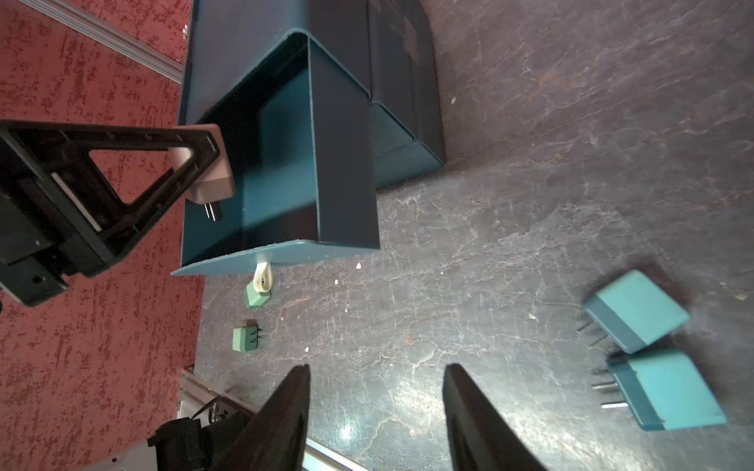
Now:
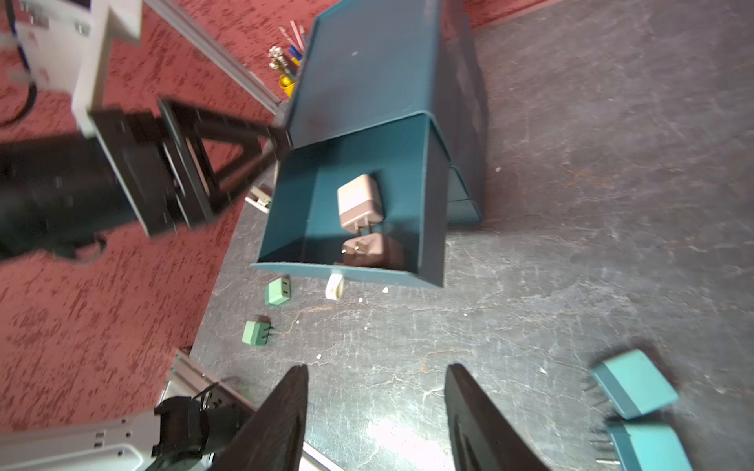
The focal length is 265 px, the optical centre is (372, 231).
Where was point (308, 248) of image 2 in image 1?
[248, 239]
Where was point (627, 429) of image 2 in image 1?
[632, 365]
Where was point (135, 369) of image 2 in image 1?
[143, 398]
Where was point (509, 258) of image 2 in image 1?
[479, 199]
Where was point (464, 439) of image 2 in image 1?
on the gripper
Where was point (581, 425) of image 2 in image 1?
[582, 368]
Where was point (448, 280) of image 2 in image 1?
[419, 239]
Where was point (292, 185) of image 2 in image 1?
hidden
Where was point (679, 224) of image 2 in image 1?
[670, 106]
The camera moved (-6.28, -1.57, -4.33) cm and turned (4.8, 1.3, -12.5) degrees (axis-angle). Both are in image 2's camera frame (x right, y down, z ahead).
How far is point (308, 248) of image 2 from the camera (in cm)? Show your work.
Same point in image 1: (248, 239)
Lens distortion: small
Corrected for the turn = (248, 239) rotated by (-4.8, -1.3, 12.5) degrees = (239, 233)
Disparity in x = 239 - 308 = -69 px
Pixels from centre = 239 - 372 = -133 px
Depth = (focal length × move right - pixels from centre × move ahead) / disparity = (265 × (-6.28) - (-133) × (-4.33)) / (-69) = (-1664.2 - 575.89) / (-69) = -2240.09 / (-69) = 32.5 cm
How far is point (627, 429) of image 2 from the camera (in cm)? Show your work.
Same point in image 1: (632, 365)
Lens distortion: small, but non-square pixels can throw off triangulation
Depth by eye ≈ 22.7 cm
